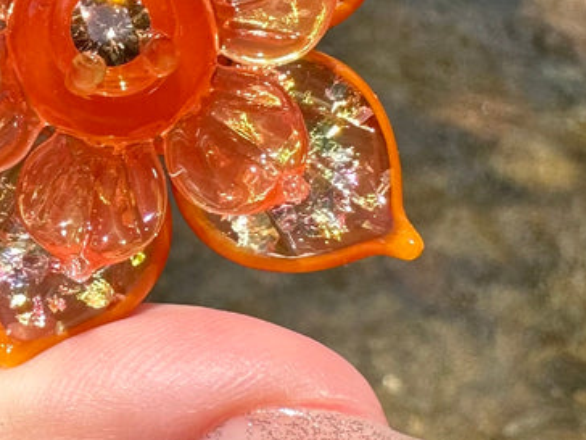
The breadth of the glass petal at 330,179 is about 1.7 cm.
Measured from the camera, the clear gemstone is 12.7 cm away.
